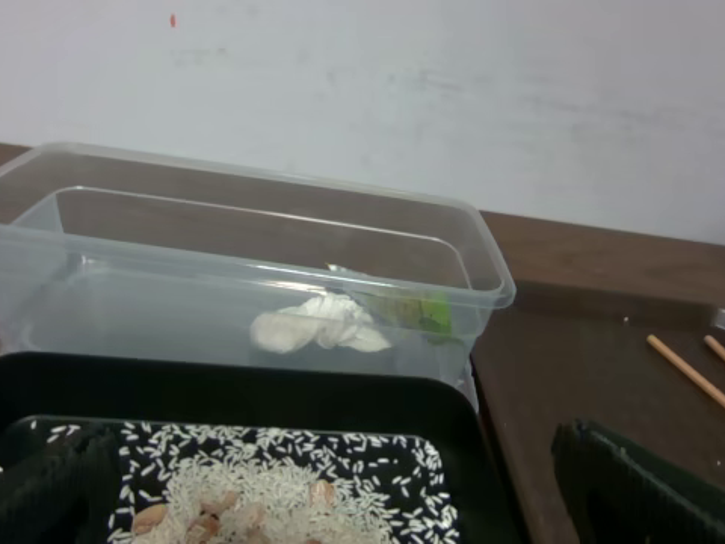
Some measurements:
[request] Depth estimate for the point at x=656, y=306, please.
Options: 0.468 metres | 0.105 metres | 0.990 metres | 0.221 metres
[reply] 0.468 metres
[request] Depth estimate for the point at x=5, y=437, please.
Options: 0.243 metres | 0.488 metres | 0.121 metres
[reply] 0.243 metres
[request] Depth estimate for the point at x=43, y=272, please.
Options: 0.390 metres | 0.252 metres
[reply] 0.252 metres
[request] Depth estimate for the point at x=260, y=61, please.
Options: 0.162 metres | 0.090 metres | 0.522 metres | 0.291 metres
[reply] 0.522 metres
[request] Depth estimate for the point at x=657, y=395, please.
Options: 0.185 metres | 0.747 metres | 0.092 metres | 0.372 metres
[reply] 0.372 metres
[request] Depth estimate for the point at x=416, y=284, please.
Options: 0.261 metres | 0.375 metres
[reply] 0.261 metres
